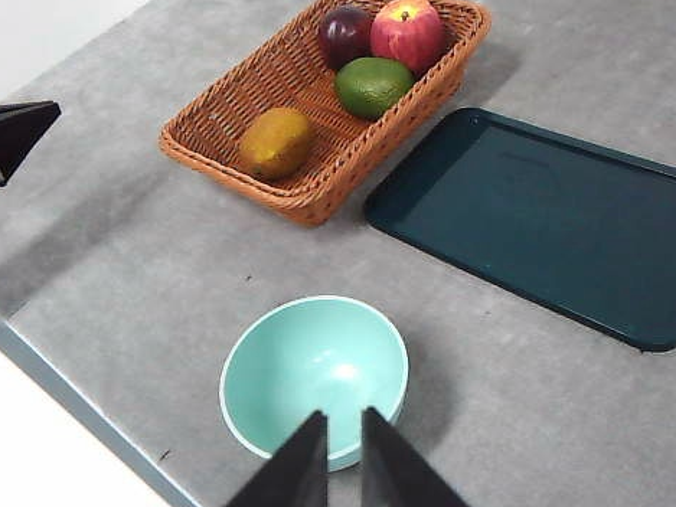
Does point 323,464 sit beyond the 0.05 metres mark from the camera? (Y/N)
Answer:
Y
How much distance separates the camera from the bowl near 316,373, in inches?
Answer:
17.7 inches
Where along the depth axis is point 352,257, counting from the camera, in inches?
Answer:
20.9 inches
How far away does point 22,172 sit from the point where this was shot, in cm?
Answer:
70.1 centimetres
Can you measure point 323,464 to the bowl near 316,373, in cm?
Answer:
35.1 centimetres
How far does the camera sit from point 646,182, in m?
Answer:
0.511 metres
